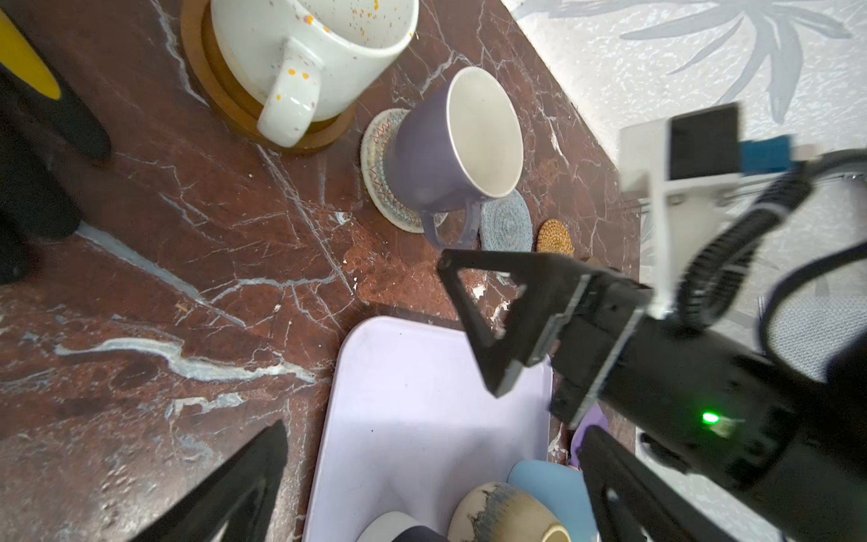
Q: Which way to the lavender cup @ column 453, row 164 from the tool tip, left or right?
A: right
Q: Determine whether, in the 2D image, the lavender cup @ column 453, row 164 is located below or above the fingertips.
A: above
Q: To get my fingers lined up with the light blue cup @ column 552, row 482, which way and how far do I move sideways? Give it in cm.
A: right: 12.8 centimeters
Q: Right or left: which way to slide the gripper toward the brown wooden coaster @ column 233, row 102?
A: left
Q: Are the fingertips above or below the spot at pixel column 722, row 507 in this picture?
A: above
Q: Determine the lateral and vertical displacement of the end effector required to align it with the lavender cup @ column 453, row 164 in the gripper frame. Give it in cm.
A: right: 1.6 centimeters / up: 5.6 centimeters
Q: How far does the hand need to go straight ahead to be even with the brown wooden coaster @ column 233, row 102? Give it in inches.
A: 5.9 inches
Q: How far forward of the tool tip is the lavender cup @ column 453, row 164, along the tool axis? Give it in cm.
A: 14.7 centimeters
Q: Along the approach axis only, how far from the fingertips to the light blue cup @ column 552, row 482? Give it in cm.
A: 12.9 centimeters
